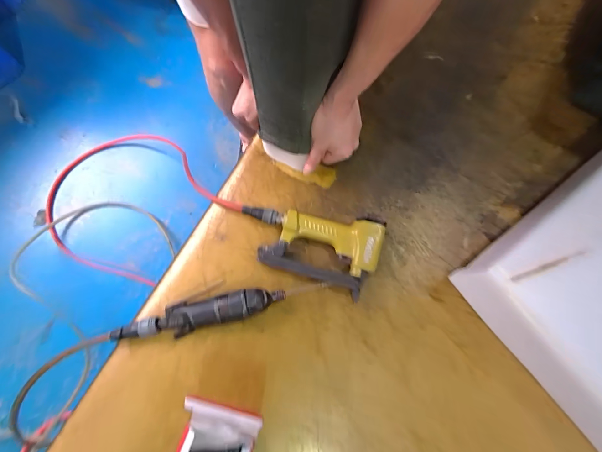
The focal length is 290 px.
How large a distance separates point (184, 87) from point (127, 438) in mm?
1103

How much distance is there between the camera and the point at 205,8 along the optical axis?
13.50 inches

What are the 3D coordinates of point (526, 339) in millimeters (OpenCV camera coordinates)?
(329, 166, 430)

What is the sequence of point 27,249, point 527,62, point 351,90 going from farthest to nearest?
point 27,249 > point 527,62 > point 351,90

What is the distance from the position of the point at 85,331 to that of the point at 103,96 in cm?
83.1

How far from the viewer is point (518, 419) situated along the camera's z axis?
1.492 feet

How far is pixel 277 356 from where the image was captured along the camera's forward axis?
0.476 meters

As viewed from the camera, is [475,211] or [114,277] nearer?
[475,211]

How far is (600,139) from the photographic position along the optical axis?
0.573 metres

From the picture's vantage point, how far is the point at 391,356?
48.6 cm

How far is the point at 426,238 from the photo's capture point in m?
0.531

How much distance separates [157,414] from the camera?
1.456ft

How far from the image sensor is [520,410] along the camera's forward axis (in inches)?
18.05

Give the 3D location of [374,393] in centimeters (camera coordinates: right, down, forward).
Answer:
(11.8, 26.8, 47.1)

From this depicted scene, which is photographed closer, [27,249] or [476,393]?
[476,393]

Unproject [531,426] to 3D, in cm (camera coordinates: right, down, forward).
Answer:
(35.4, 30.8, 45.3)

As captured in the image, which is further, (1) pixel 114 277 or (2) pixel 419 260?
(1) pixel 114 277

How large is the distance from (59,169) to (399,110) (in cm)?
110.7

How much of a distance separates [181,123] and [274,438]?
1.034 metres

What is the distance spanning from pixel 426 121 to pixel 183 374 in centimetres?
63.0

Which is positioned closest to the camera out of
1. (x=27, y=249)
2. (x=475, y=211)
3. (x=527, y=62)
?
(x=475, y=211)

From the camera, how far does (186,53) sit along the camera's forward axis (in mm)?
1135

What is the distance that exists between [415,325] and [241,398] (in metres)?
0.306
